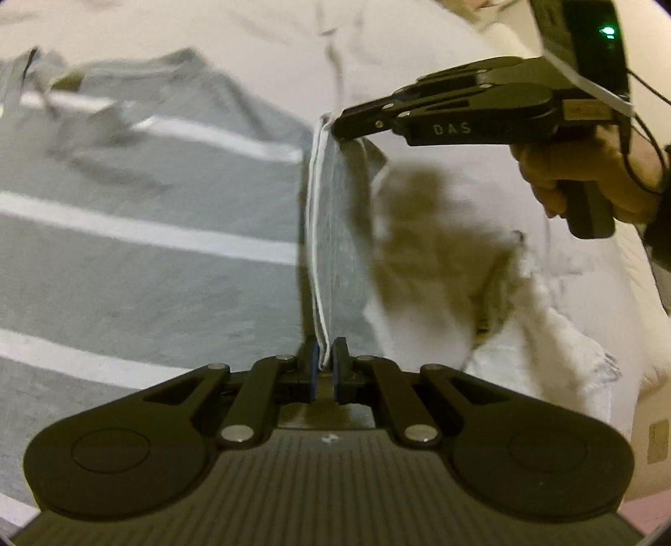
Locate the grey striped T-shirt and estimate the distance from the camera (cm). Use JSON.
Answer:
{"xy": [146, 252], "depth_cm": 13.8}

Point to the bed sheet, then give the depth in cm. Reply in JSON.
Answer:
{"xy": [420, 51], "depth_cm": 34.3}

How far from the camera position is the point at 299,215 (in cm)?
19.5

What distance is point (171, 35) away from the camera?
203mm

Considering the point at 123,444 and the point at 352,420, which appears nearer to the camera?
the point at 123,444

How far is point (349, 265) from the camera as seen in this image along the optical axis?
198 millimetres

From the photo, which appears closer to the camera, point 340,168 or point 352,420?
point 352,420

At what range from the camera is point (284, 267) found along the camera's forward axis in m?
0.176

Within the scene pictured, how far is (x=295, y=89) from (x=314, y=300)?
0.650 feet

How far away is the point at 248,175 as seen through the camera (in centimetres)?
18.7

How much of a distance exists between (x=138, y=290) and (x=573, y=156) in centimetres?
24.5

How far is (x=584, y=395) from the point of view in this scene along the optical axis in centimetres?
24.5

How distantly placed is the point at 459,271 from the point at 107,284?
0.252m

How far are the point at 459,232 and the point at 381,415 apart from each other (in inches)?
8.55

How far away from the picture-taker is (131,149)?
0.493 ft

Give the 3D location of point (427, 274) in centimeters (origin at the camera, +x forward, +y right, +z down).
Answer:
(23.7, 7.4, 0.3)

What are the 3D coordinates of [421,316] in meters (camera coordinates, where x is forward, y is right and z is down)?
(0.220, 0.065, 0.033)

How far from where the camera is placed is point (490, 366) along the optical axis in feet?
0.708

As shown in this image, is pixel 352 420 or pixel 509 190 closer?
pixel 352 420
